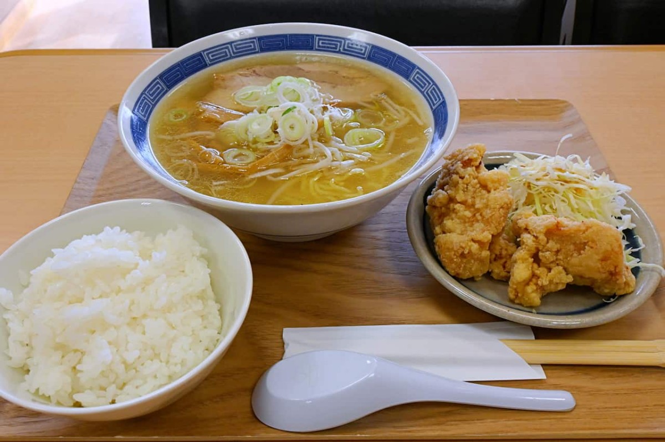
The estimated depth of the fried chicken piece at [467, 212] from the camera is 18 in.
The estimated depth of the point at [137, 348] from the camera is 15 in.
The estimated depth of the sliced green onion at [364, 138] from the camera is 20 in.
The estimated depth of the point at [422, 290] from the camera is 18 in.
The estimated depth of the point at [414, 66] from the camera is 21 in.
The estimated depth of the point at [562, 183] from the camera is 19 in.
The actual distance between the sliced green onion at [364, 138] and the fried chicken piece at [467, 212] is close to 4 in.
